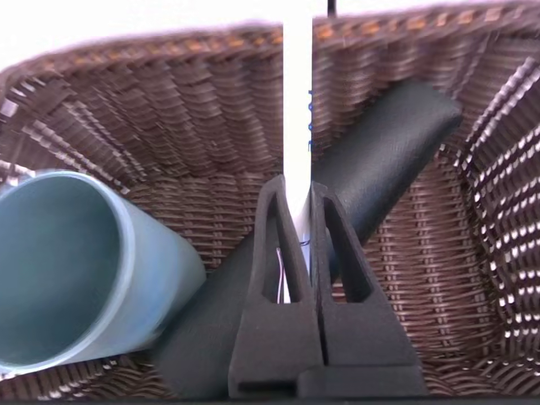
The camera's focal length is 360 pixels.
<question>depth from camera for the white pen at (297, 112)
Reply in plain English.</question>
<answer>Depth: 114mm.</answer>
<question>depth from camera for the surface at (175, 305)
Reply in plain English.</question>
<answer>Depth: 170mm.</answer>
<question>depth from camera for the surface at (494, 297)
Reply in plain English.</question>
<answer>Depth: 211mm.</answer>
